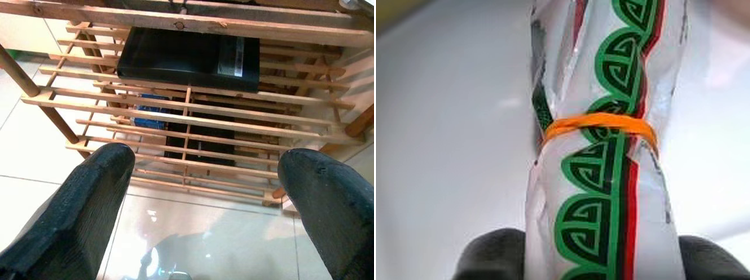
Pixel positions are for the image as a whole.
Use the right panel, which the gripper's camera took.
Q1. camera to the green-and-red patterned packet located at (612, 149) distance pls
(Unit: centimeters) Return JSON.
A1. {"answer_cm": 8.5}

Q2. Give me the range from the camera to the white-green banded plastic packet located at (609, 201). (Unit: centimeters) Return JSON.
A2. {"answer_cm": 7.5}

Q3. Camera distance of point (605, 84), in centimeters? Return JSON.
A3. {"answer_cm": 9.9}

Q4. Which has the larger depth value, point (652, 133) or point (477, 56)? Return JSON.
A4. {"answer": "point (477, 56)"}

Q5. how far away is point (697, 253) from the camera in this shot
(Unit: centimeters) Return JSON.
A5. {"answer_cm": 7.7}

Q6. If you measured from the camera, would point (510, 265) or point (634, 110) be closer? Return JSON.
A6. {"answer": "point (510, 265)"}

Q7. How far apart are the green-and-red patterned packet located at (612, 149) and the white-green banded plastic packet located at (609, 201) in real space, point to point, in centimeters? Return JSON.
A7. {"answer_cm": 1.3}

